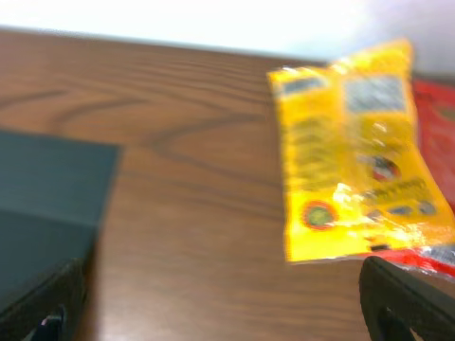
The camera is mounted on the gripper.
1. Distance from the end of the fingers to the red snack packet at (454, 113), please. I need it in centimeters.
26.4cm
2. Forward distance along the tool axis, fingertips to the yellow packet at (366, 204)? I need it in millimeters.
116mm
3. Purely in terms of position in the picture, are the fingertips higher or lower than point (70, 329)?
higher
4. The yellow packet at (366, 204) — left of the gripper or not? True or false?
false
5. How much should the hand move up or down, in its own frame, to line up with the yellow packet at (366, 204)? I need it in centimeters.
down by 4.2cm
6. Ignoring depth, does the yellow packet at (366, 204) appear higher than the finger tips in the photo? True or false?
true
